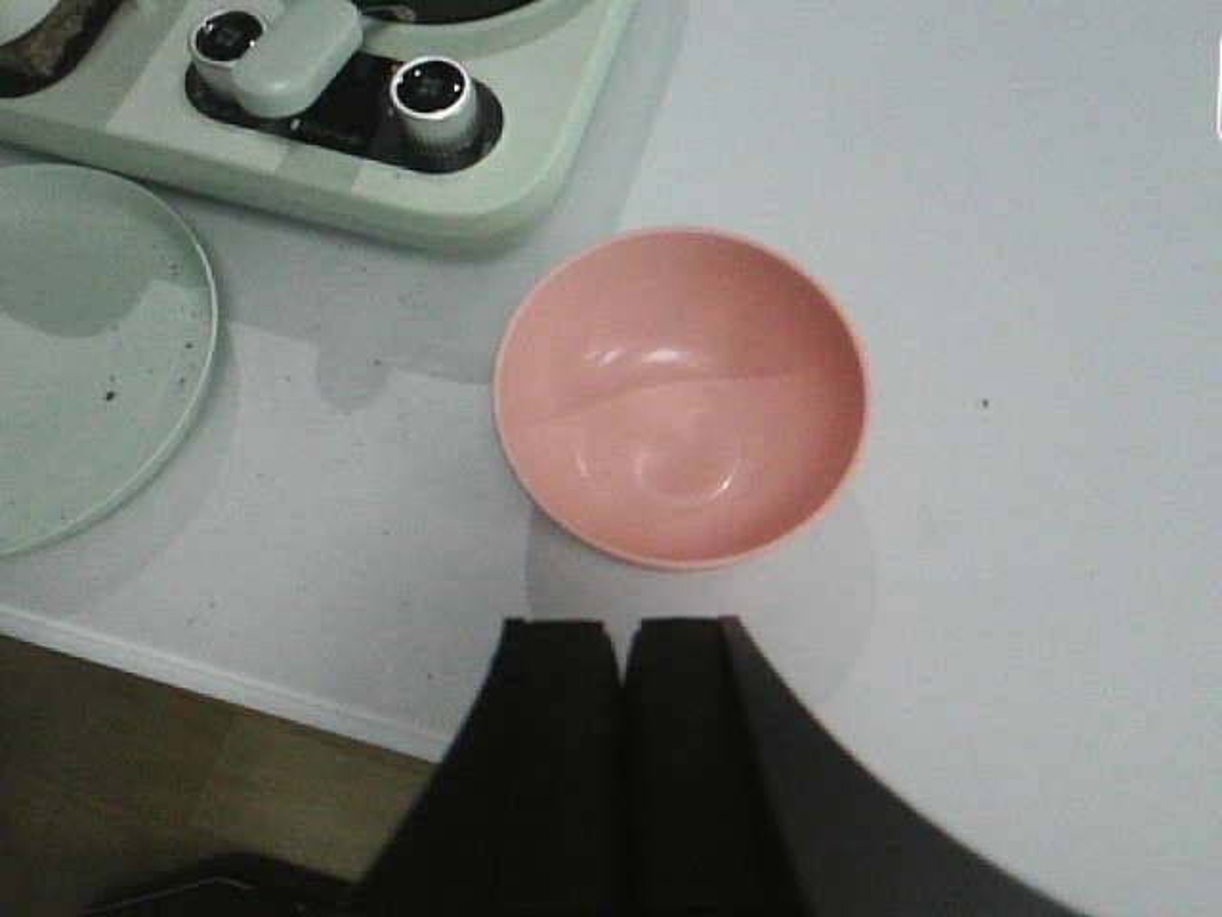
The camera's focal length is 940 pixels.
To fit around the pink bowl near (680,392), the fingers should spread 5.2 inches.
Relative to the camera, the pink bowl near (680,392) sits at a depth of 15.4 inches.
